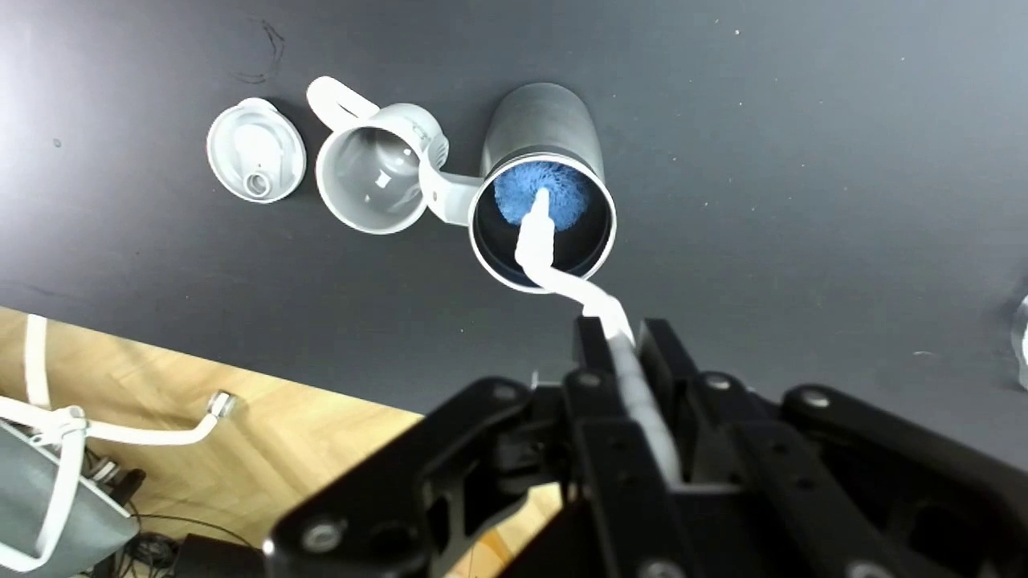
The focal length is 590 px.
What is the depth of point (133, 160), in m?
0.561
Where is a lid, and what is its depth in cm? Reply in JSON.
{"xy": [254, 145], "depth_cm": 53.8}
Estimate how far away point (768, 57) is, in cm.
50.4
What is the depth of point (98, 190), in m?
0.576
